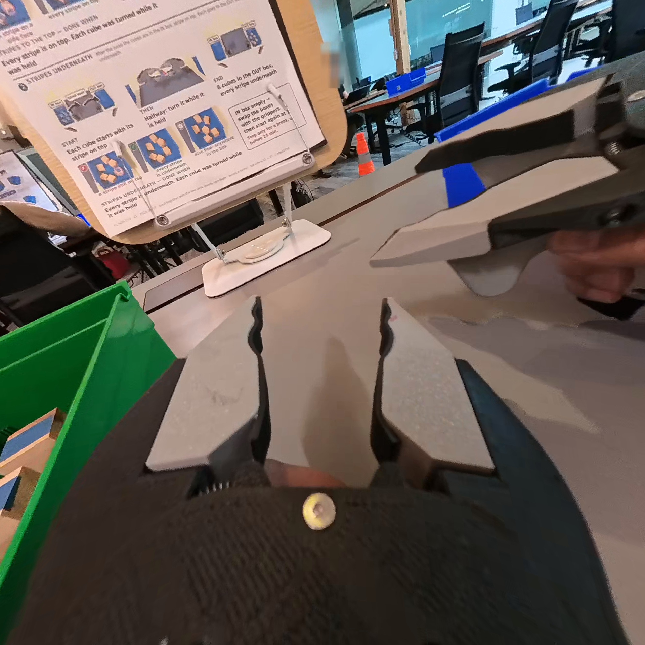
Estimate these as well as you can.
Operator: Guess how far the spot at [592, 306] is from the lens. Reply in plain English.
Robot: Along the camera's viewing axis, the spot at [592, 306] is 18.6cm out.
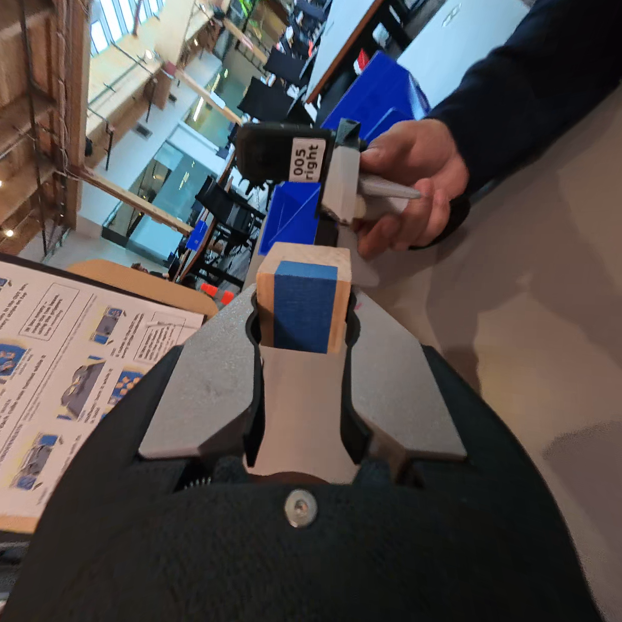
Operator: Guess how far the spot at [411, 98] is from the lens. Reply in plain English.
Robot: Along the camera's viewing axis, the spot at [411, 98] is 40.3cm out.
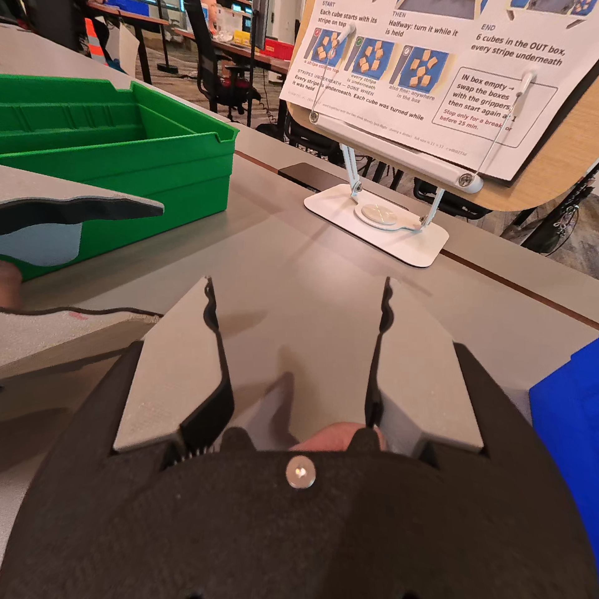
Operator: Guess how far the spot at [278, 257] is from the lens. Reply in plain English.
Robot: Along the camera's viewing axis, the spot at [278, 257] is 31.0cm out.
